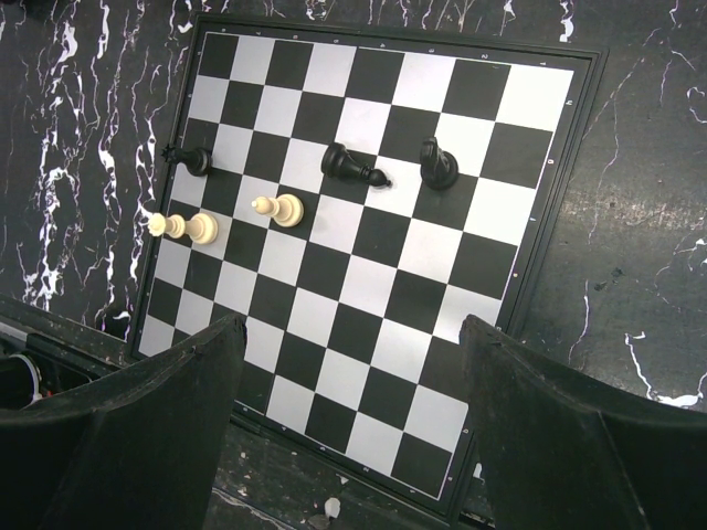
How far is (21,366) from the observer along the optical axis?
1.508 ft

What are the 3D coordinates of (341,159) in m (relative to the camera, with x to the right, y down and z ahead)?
(-0.008, -0.073, 0.290)

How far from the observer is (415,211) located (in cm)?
29.0

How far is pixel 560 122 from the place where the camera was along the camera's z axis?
256mm

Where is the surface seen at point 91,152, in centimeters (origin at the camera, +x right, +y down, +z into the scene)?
(-27.2, -12.1, 44.4)

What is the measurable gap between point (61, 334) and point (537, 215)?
49.4 centimetres

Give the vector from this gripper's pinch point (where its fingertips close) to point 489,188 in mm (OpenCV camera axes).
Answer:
(87, -71, 123)

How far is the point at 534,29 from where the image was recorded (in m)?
0.28

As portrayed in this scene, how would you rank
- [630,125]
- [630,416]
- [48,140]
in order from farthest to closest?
[48,140]
[630,125]
[630,416]

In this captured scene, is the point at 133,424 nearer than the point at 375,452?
Yes

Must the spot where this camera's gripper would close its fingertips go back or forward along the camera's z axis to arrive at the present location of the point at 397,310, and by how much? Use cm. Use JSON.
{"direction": "forward", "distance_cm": 14.8}

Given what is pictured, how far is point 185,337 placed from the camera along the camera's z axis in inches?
14.61

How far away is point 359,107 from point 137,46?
0.26 m

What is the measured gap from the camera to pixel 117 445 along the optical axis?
7.1 cm

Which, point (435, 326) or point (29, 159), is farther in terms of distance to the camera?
point (29, 159)

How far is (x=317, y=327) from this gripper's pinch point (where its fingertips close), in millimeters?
175

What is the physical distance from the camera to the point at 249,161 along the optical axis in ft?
1.12

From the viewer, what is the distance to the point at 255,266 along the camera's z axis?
34.1cm

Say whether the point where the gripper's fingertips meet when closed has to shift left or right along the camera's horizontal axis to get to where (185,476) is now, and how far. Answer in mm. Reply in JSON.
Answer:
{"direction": "left", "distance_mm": 37}

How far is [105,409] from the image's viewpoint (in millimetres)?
71

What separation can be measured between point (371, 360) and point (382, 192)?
117 millimetres

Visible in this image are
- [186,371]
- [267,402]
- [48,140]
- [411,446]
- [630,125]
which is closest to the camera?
[186,371]

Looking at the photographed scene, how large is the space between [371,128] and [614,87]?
15.3 centimetres

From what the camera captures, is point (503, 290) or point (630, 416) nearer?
point (630, 416)

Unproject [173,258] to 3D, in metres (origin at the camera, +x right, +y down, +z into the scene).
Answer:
(-0.156, -0.009, 0.375)

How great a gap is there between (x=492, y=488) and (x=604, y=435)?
6.2 centimetres

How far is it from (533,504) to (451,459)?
8.50 inches
